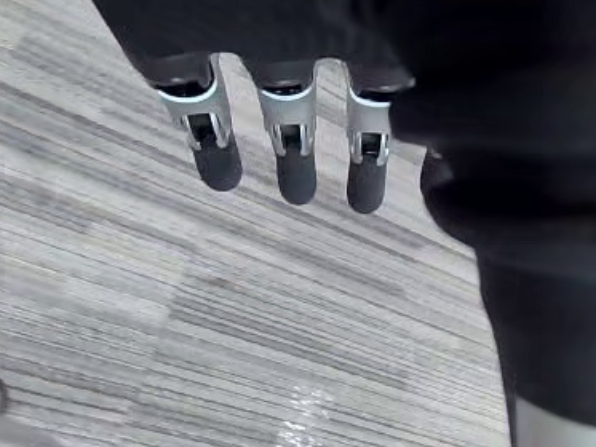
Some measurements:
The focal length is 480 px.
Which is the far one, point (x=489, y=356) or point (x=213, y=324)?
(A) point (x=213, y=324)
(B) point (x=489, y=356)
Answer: (B)
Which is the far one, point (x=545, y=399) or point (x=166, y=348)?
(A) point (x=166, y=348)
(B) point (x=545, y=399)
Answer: (A)
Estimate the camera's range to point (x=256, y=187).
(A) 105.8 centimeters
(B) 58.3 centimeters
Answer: (B)
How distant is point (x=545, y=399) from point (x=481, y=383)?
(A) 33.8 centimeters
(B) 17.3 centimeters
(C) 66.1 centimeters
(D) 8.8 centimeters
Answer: (C)
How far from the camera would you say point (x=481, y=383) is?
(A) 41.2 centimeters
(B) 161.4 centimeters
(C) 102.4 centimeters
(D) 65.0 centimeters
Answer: (D)
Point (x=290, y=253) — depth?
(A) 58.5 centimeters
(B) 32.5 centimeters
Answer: (A)
